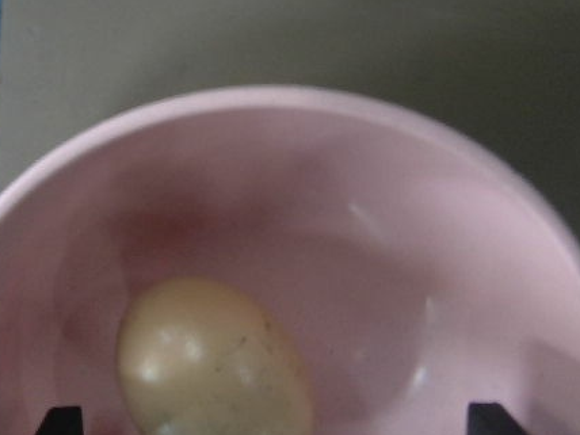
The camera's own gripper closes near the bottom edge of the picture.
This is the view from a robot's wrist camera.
To line the gripper up with the pink bowl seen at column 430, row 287, it should move 4 centimetres right and 4 centimetres up.
